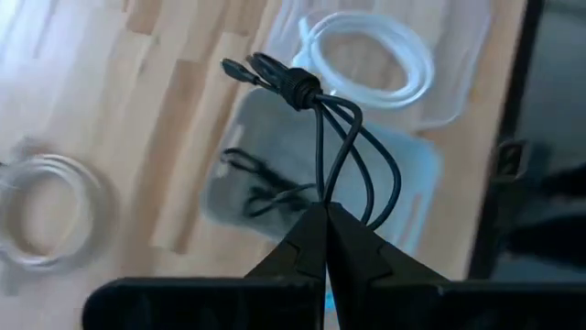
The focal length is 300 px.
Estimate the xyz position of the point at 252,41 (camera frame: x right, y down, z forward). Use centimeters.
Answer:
(-5.4, -15.7, 36.9)

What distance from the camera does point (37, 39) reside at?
372 mm

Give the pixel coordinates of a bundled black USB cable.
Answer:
(300, 89)

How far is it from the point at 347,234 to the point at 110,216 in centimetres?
36.4

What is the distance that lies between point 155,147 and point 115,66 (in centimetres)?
11.6

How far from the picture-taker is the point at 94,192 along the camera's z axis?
1.164ft

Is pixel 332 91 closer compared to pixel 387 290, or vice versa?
pixel 387 290

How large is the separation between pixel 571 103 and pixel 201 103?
1.474ft

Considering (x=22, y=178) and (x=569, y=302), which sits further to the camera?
(x=22, y=178)

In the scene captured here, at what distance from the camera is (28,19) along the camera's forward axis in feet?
1.227

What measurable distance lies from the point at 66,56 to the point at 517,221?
570 mm

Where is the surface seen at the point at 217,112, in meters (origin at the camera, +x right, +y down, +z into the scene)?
(-0.095, -0.068, 0.362)

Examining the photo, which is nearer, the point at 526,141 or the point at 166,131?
the point at 526,141

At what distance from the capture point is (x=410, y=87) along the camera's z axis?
0.310 m

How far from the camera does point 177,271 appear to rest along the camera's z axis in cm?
34.7

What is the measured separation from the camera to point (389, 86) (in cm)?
36.2

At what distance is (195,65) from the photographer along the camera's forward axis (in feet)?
1.204

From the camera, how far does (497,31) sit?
0.367 metres
